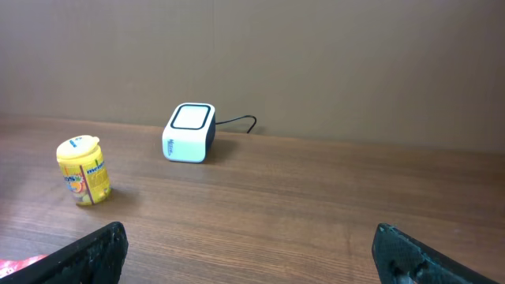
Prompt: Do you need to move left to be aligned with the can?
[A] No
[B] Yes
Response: B

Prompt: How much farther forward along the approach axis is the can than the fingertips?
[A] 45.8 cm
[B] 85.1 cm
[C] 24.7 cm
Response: C

